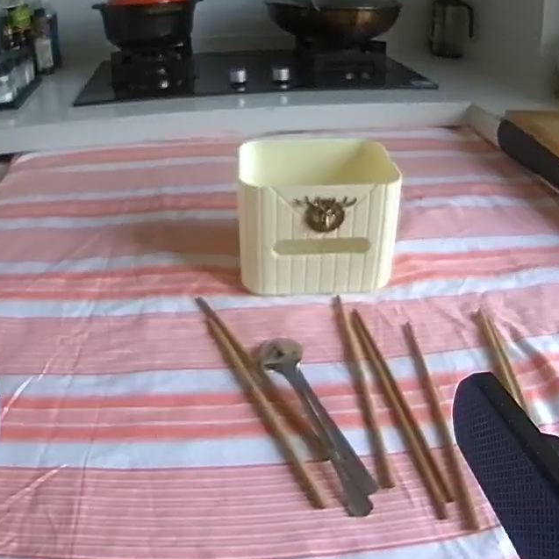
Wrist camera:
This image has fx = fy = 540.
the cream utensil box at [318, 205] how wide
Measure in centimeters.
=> roughly 15.7 cm
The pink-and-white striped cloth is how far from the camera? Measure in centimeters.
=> It's about 32.1 cm away.
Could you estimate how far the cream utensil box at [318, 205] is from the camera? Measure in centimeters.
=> Approximately 50.5 cm.
